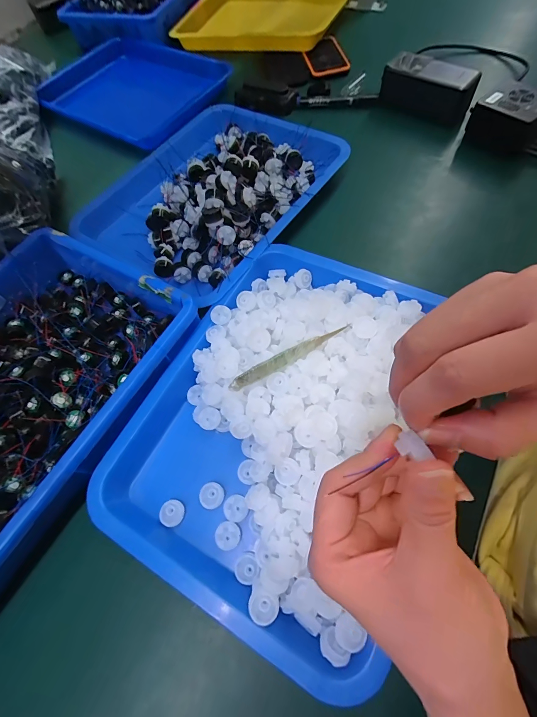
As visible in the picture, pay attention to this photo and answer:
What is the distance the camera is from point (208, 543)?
0.895 ft

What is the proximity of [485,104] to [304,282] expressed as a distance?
343mm

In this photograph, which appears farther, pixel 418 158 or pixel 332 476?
pixel 418 158

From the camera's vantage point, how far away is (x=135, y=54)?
63.6 cm

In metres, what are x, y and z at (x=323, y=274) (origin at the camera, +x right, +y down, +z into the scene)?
(0.059, -0.091, 0.348)

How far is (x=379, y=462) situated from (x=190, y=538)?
203 mm

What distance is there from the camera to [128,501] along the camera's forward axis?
273 millimetres

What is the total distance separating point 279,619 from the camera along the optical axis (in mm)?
227

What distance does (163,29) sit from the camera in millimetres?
618

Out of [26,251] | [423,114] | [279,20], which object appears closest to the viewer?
[26,251]

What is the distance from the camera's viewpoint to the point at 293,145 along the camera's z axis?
1.474 ft

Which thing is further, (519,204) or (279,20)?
(279,20)

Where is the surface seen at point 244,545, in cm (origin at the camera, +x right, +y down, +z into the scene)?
(-2.0, 15.6, 26.7)

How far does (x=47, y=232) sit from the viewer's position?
0.37 metres

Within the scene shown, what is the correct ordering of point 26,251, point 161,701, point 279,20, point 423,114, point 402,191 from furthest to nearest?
1. point 279,20
2. point 423,114
3. point 402,191
4. point 26,251
5. point 161,701

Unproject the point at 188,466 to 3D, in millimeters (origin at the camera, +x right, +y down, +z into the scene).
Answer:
(-74, 100, 296)

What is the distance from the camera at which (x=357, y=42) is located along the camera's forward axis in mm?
689

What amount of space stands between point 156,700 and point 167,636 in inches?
1.37

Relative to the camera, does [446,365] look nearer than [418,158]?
Yes

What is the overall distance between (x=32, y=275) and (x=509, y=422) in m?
0.47

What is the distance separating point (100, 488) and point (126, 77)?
0.81 meters

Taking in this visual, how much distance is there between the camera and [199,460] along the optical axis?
0.30 metres

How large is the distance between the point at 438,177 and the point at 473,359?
0.42 metres
